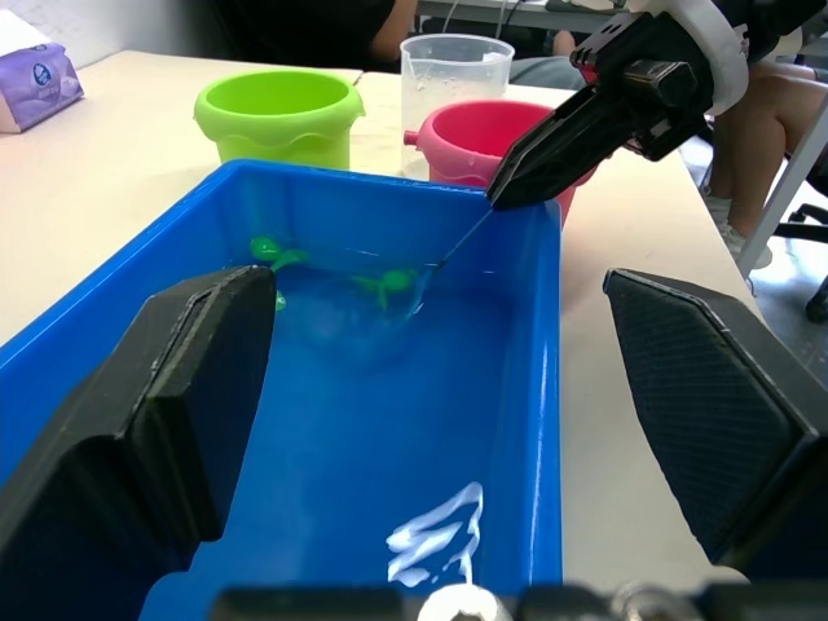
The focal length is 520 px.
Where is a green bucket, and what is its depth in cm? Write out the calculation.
Position in the image: (274, 132)
Edges: (195, 111), (353, 121)
Size in pixels = sqrt((353 - 195)^2 + (121 - 111)^2) = 158 px
Physical size ≈ 10.7 cm
Depth = focal length * physical size / size in pixels = 520 * 10.7 / 158 = 35.2 cm
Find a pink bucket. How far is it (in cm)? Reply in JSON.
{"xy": [461, 155], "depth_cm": 29.7}
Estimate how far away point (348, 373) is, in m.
0.272
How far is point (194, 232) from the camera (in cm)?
27.5
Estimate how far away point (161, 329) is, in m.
0.067
